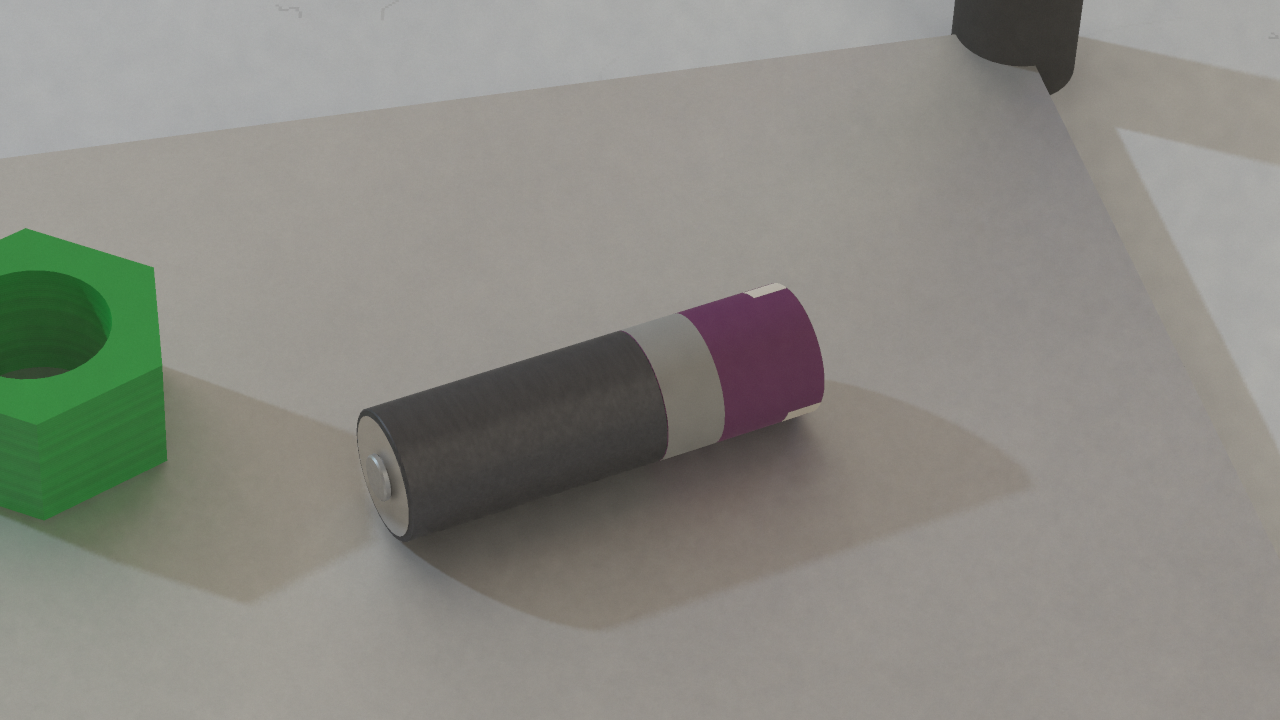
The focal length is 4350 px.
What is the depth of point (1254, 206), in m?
0.734
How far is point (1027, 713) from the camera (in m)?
0.637
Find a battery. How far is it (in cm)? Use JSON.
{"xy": [589, 411], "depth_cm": 65.4}
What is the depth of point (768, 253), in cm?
70.9
